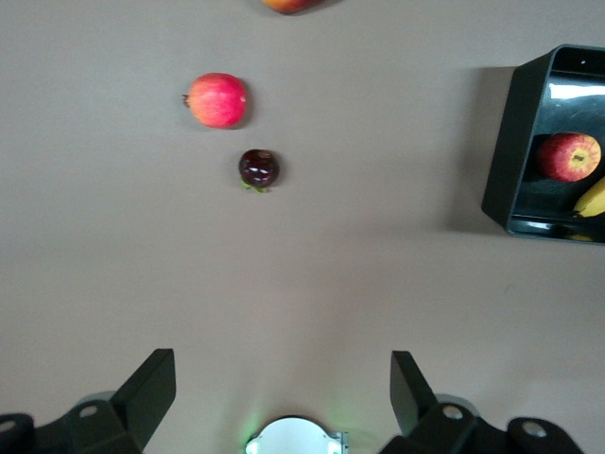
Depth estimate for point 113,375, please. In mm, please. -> 705
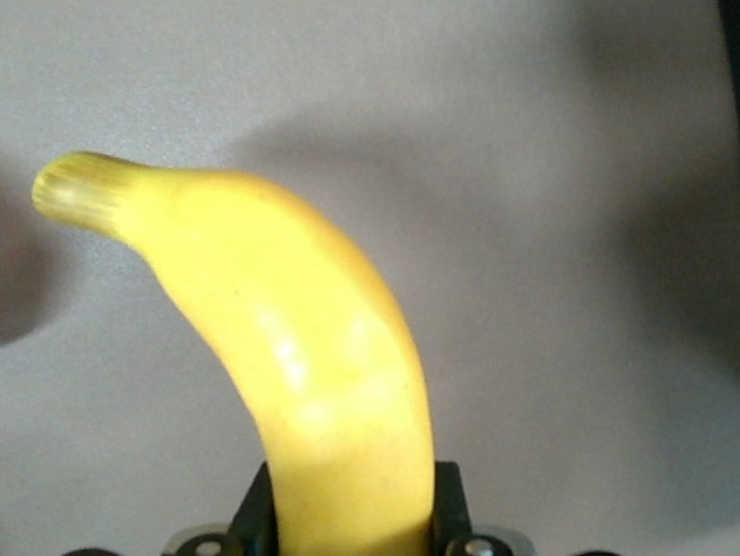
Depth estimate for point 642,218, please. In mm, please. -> 219
